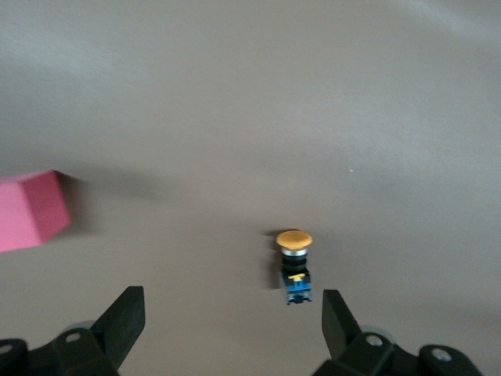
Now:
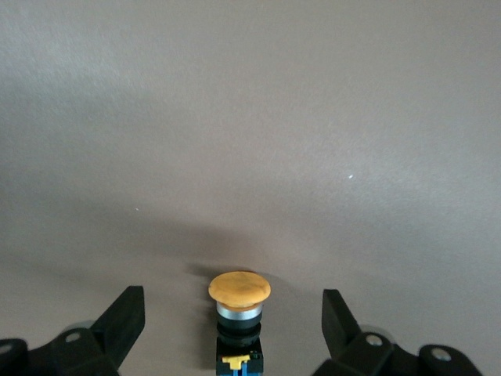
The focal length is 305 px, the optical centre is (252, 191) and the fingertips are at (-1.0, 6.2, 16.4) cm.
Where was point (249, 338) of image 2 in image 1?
[301, 265]
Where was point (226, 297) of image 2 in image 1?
[288, 243]
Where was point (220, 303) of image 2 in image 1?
[284, 247]
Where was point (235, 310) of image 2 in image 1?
[293, 251]
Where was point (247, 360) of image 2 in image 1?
[303, 276]
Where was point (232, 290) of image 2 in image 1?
[290, 240]
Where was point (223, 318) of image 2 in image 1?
[286, 255]
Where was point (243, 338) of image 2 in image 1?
[298, 265]
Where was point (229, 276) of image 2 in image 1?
[286, 233]
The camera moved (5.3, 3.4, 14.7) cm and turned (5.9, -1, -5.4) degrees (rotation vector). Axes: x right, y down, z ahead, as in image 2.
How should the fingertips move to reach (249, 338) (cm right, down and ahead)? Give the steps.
Same point in image 1: (301, 265)
Lens distortion: small
Without the rotation = (301, 265) rotated by (-5.9, 1, 5.4) degrees = (299, 304)
Shift in x = 299 - 249 = 50 px
Pixels from centre = 299 - 252 = 47 px
Depth = (focal length * move right - pixels from centre * move ahead) / shift = (305 * 5.3 - 47 * 14.7) / 50 = (1616.5 - 690.9) / 50 = 925.6 / 50 = 18.5 cm
Right of the camera = (x - centre x) * depth / focal length = (249 - 252) * 18.5 / 305 = -0.2 cm
Down from the camera = (y - centre y) * depth / focal length = (338 - 191) * 18.5 / 305 = 8.9 cm
From the fingertips = (right, down, depth) - fingertips = (-0.2, 8.9, 18.5) - (-1.0, 6.2, 16.4) = (0.8, 2.7, 2.1) cm
Between the fingers? no
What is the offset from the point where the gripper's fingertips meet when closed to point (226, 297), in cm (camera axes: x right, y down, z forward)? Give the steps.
Same point in image 1: (288, 243)
Lens distortion: small
Without the rotation = (288, 243) rotated by (-5.9, 1, 5.4) degrees = (288, 280)
Shift in x = 288 - 226 = 62 px
Pixels from centre = 288 - 252 = 36 px
Depth = (focal length * move right - pixels from centre * move ahead) / shift = (305 * 5.3 - 36 * 14.7) / 62 = (1616.5 - 529.2) / 62 = 1087.3 / 62 = 17.5 cm
Right of the camera = (x - centre x) * depth / focal length = (226 - 252) * 17.5 / 305 = -1.5 cm
Down from the camera = (y - centre y) * depth / focal length = (297 - 191) * 17.5 / 305 = 6.1 cm
From the fingertips = (right, down, depth) - fingertips = (-1.5, 6.1, 17.5) - (-1.0, 6.2, 16.4) = (-0.5, -0.1, 1.1) cm
Between the fingers? maybe
